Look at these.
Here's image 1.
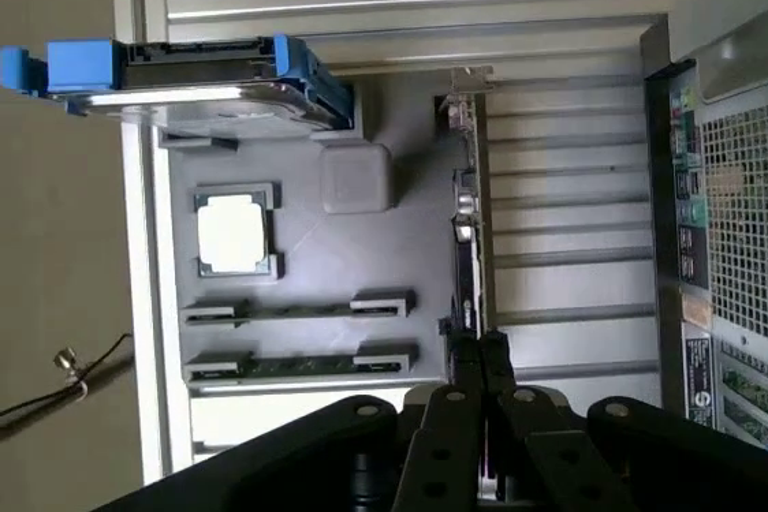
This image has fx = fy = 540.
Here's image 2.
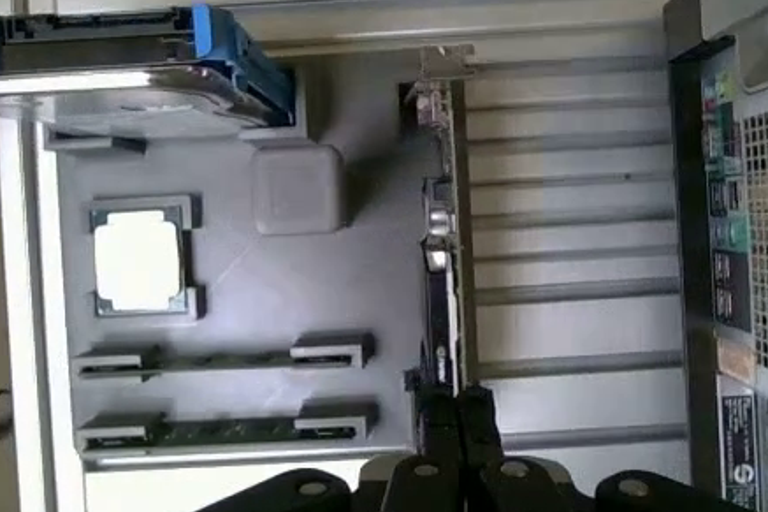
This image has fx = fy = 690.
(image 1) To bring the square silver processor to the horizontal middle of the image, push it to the right.
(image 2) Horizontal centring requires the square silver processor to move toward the right.
